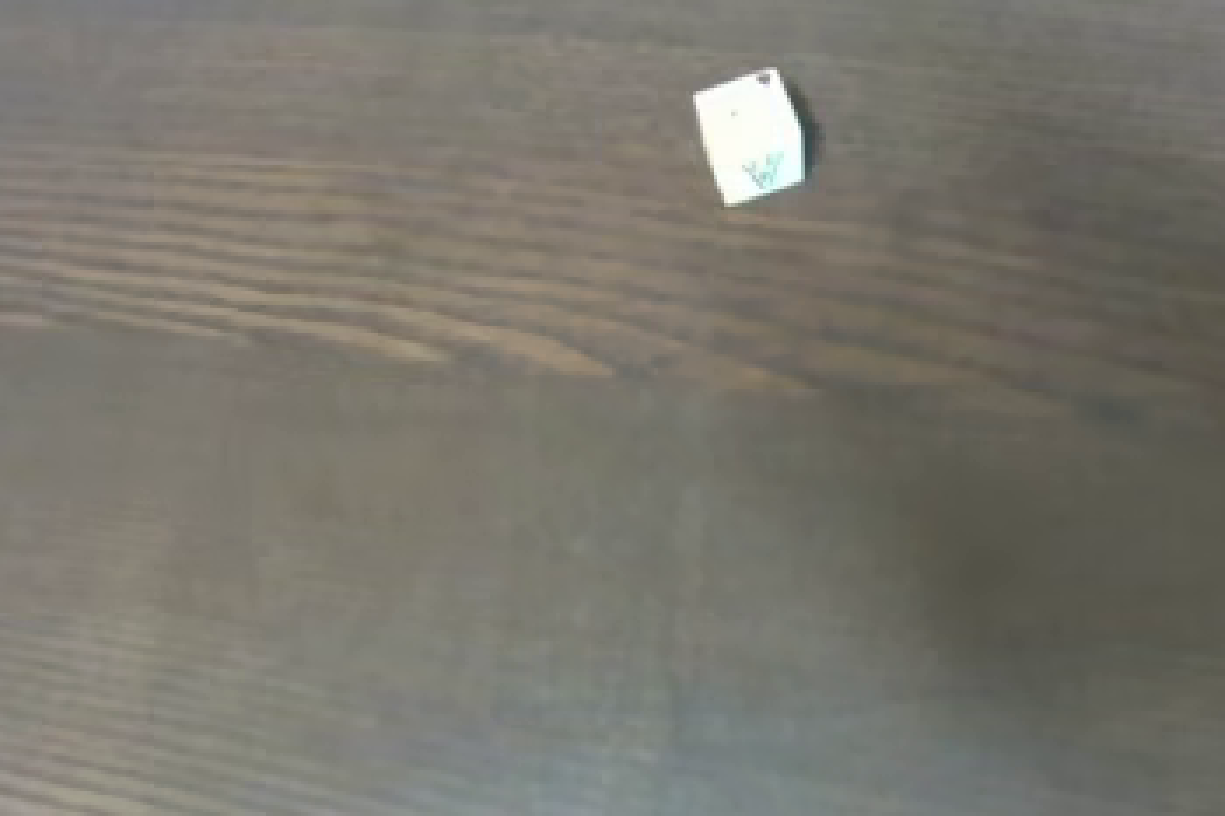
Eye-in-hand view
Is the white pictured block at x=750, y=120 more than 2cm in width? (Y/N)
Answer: Y
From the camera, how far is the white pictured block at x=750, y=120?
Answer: 39.2cm
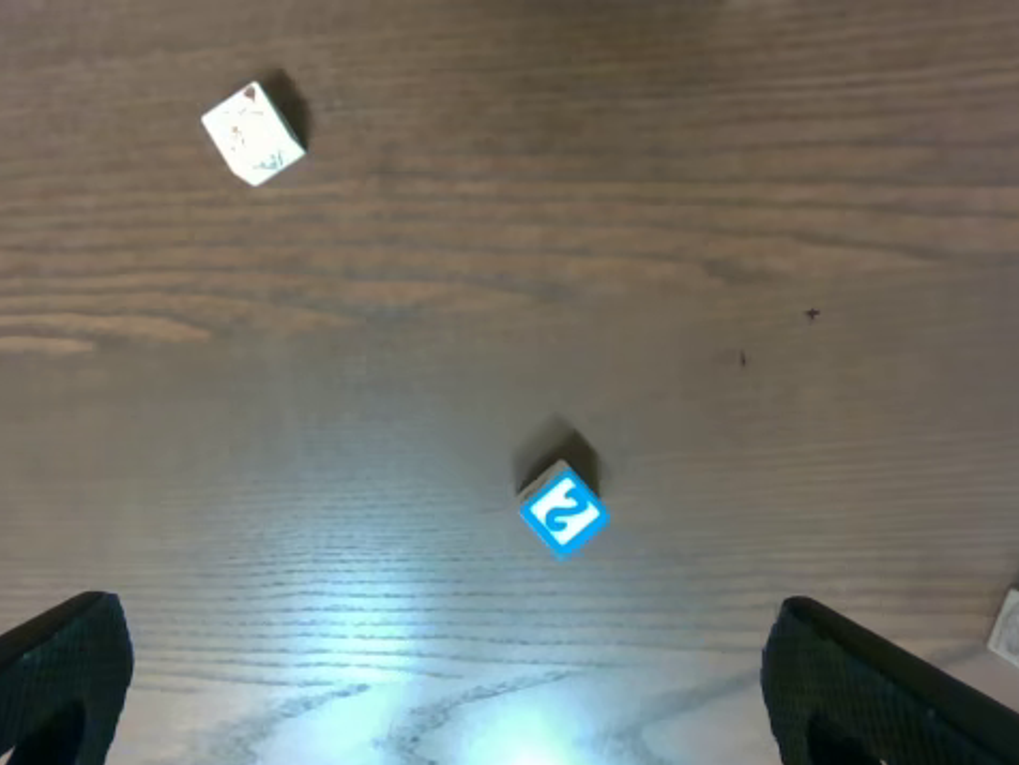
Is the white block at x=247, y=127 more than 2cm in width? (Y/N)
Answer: Y
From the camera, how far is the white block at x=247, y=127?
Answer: 30.8cm
